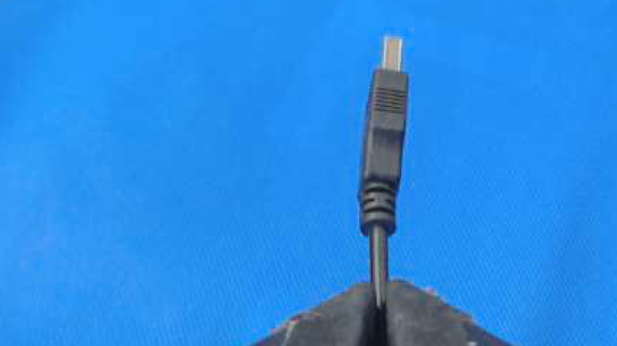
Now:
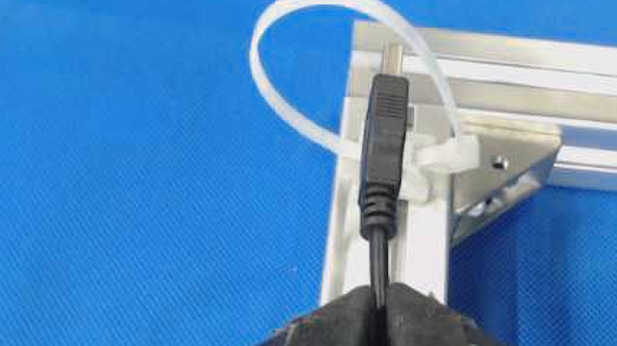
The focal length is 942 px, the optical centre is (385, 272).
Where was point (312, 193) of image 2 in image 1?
out of view
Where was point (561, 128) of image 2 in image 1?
out of view
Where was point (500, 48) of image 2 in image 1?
out of view
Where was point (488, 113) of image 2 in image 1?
out of view
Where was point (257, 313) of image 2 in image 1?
out of view
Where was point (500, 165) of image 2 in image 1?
out of view
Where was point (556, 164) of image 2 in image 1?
out of view
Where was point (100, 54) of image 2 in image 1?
out of view
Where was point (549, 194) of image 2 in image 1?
out of view
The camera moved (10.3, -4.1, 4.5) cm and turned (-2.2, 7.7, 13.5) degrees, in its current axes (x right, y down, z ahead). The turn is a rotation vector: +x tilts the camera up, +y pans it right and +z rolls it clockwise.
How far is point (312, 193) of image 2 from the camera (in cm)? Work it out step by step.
In image 1: out of view, so can't triangulate
Estimated depth ~ 25.5 cm
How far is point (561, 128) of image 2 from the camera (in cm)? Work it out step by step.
In image 1: out of view, so can't triangulate
Estimated depth ~ 23.8 cm
